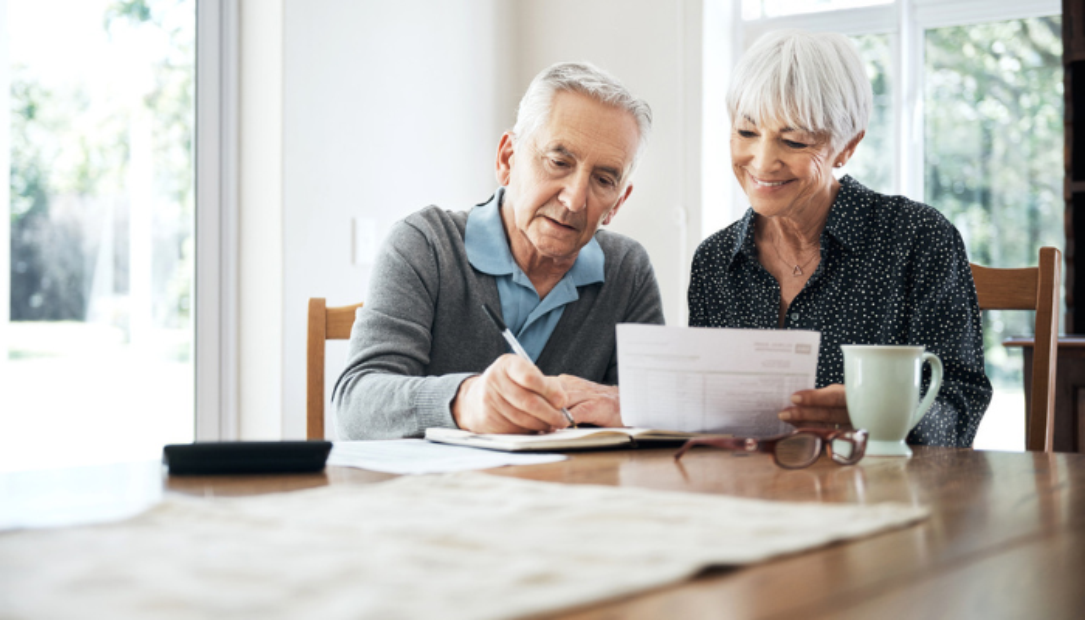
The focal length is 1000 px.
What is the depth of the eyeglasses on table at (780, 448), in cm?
93.3
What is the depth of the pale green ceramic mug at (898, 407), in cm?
99.8
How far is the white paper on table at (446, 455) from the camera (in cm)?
93.8
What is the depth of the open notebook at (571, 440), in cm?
104.9
